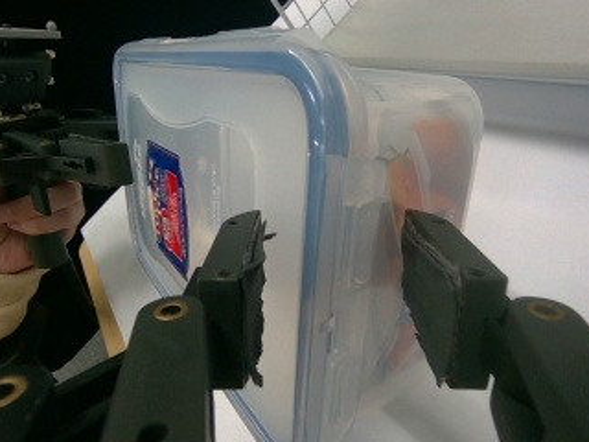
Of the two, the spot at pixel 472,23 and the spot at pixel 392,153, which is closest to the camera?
the spot at pixel 392,153

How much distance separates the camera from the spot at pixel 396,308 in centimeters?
11.3 cm

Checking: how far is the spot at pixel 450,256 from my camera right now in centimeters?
7.6 cm

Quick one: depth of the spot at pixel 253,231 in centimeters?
8.9 cm

